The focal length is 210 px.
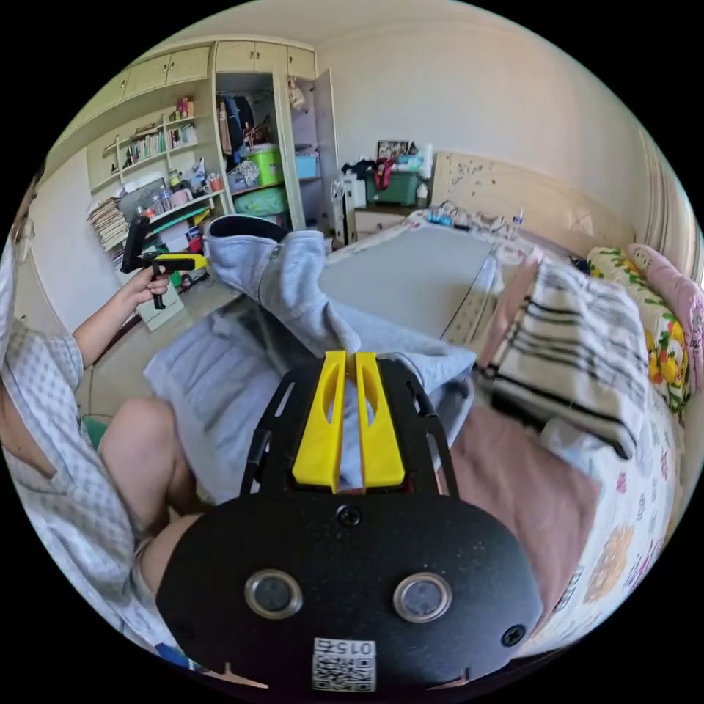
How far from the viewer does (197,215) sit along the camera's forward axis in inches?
82.95

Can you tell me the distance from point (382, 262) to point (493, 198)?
2259mm

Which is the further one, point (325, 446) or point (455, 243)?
point (455, 243)

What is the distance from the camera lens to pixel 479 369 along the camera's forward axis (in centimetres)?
50.0

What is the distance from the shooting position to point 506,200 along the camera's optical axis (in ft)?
5.423

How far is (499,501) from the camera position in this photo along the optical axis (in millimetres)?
270

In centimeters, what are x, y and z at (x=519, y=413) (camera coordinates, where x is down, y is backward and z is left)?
(14.3, -42.0, -42.1)

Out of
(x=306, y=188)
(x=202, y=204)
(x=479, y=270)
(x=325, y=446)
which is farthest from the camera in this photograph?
(x=306, y=188)

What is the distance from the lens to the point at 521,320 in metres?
0.423

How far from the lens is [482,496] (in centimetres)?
29.0

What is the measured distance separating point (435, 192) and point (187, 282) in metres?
4.066

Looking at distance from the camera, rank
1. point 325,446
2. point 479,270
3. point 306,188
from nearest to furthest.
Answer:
point 325,446 → point 479,270 → point 306,188

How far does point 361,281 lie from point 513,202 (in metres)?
2.534

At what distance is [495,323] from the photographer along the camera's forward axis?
0.487 m

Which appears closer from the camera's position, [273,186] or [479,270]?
[479,270]

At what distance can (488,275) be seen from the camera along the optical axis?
945 millimetres

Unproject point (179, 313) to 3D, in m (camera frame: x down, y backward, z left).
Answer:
(-0.628, -2.315, 2.533)

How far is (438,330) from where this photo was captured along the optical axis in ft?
1.964

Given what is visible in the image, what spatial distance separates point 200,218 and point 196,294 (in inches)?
47.30

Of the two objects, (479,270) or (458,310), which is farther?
(479,270)

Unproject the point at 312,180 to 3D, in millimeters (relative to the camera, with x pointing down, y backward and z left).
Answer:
(-3230, -2926, 774)

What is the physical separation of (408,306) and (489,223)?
82.16 inches

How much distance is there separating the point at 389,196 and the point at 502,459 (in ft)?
10.087
